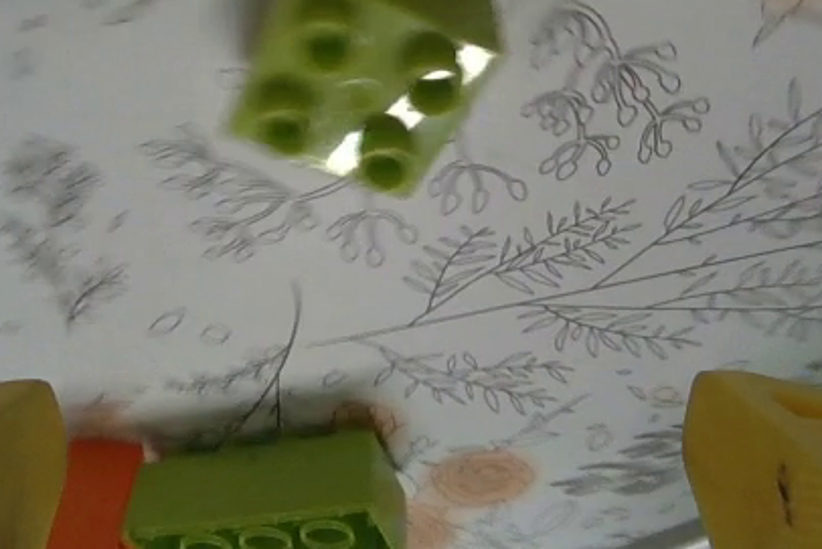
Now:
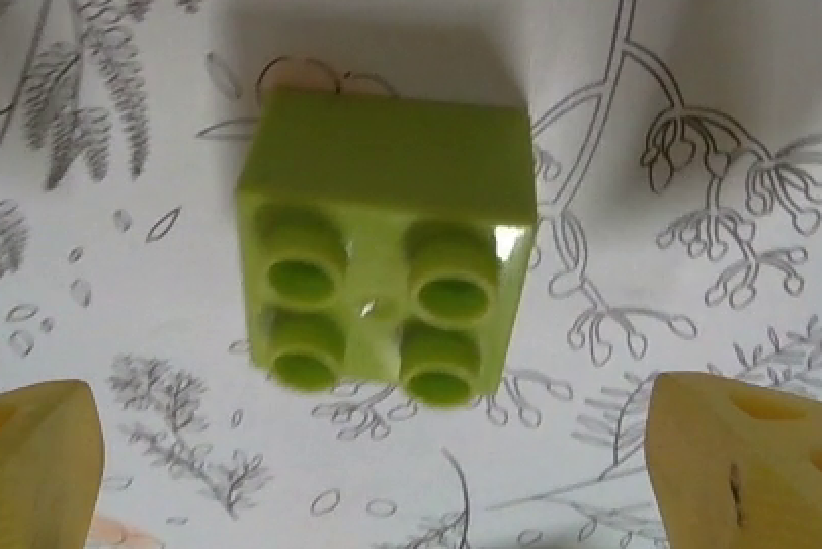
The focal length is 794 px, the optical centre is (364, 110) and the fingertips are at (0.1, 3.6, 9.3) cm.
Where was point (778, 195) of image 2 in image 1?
[614, 89]
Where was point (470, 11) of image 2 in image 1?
out of view
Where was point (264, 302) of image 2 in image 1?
[273, 70]
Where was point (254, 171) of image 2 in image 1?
out of view
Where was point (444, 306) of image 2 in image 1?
[419, 101]
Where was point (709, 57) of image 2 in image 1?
out of view
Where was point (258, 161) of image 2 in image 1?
out of view
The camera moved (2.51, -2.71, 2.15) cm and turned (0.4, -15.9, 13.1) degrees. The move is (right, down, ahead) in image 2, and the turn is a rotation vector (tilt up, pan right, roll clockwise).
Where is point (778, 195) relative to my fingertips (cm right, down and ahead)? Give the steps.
In image 1: (614, 89)
Lens distortion: small
Corrected for the turn = (614, 89) rotated by (-0.4, 15.9, -13.1) degrees = (872, 0)
Disparity in y = 0 - 195 = -195 px
Pixels from centre = 0 - 110 = -110 px
Depth = (focal length * move down - pixels from centre * move ahead) / disparity = (794 * (-2.71) - (-110) * 2.15) / (-195) = (-2151.74 - (-236.5)) / (-195) = -1915.24 / (-195) = 9.8 cm
Right of the camera = (x - centre x) * depth / focal length = (778 - 364) * 9.8 / 794 = 5.1 cm
Down from the camera = (y - centre y) * depth / focal length = (195 - 110) * 9.8 / 794 = 1.0 cm
From the fingertips = (right, down, depth) - fingertips = (5.1, 1.0, 9.8) - (0.1, 3.6, 9.3) = (5.0, -2.6, 0.5) cm
Between the fingers? no
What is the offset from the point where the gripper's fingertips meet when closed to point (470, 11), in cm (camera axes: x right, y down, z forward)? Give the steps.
In image 1: out of view, so can't triangulate
Depth ~ 8.8 cm
Right of the camera = (x - centre x) * depth / focal length = (470 - 364) * 8.8 / 794 = 1.2 cm
Down from the camera = (y - centre y) * depth / focal length = (11 - 110) * 8.8 / 794 = -1.1 cm
From the fingertips = (right, down, depth) - fingertips = (1.2, -1.1, 8.8) - (0.1, 3.6, 9.3) = (1.1, -4.7, -0.5) cm
Between the fingers? no
